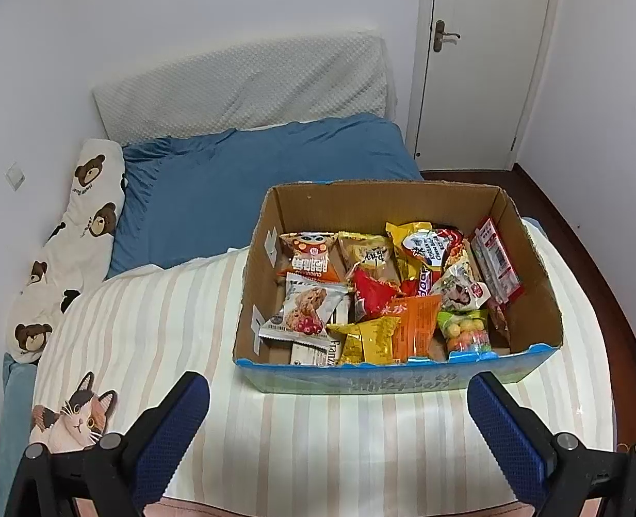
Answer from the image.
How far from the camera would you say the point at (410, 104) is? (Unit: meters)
Estimated at 1.640m.
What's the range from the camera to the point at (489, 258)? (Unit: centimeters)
That's 40.9cm.
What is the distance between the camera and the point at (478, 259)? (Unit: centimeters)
Estimated at 43.2cm.
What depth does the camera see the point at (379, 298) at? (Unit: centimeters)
35.8cm or so.
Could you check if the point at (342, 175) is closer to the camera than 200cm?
Yes.
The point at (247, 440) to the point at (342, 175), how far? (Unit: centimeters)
Around 103.7cm, point to point.
